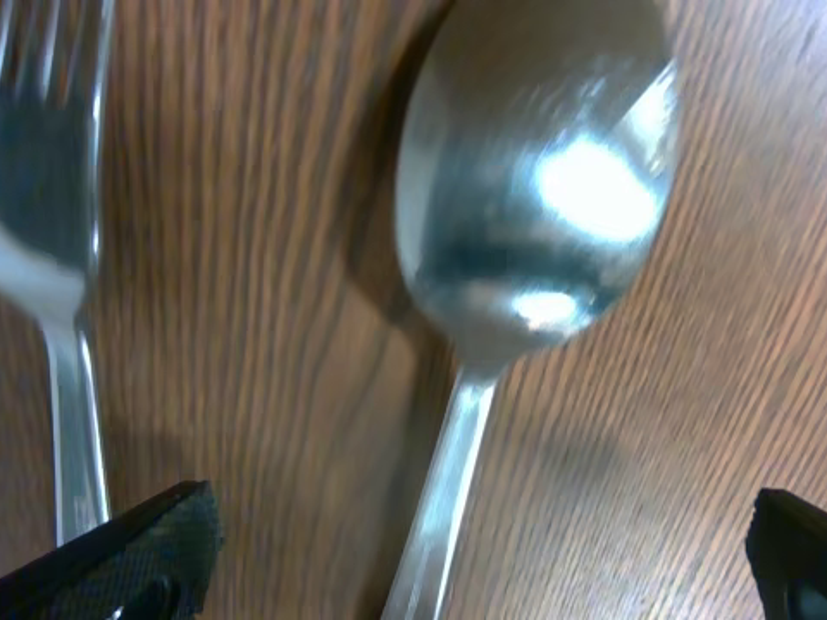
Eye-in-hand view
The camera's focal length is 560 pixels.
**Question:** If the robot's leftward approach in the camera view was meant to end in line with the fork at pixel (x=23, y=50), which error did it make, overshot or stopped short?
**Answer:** stopped short

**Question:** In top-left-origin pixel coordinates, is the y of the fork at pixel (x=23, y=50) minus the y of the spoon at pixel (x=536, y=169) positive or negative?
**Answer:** negative

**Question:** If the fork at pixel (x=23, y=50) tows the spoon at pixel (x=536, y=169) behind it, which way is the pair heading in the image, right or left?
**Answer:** left

